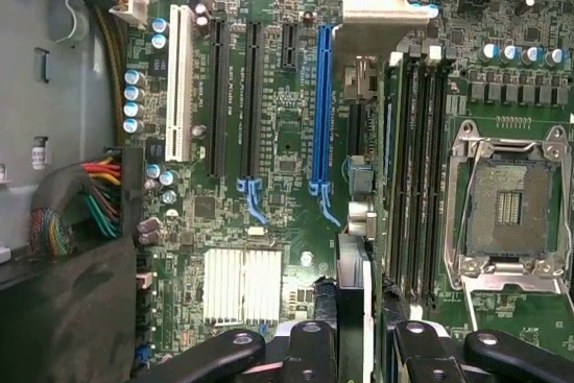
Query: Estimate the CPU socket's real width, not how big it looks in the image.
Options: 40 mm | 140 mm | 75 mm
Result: 75 mm
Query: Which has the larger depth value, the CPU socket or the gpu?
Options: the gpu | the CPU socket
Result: the CPU socket
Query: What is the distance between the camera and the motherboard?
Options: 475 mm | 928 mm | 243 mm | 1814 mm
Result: 243 mm
